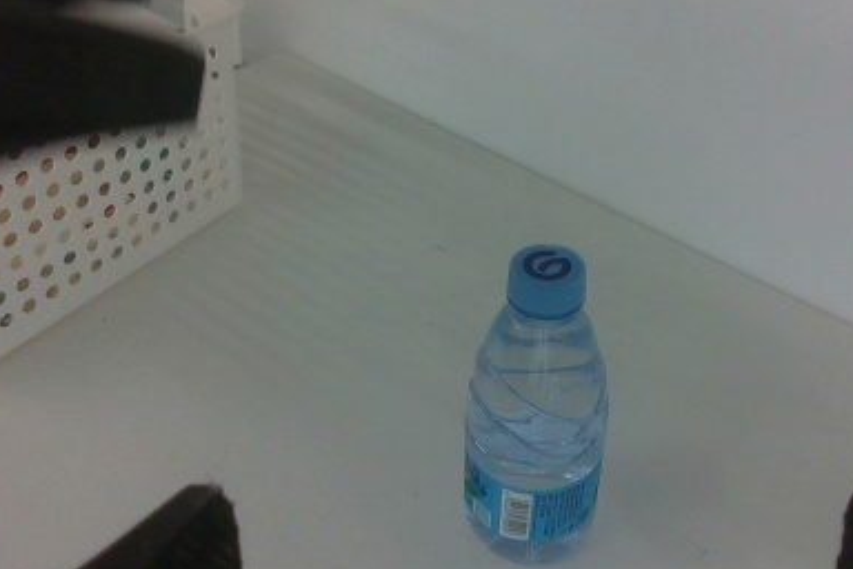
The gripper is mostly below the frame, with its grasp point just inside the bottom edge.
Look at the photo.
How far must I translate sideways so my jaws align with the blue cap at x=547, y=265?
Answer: Right 15 millimetres
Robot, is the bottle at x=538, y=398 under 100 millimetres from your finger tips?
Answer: No
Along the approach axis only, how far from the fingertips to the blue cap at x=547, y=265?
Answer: 279 millimetres
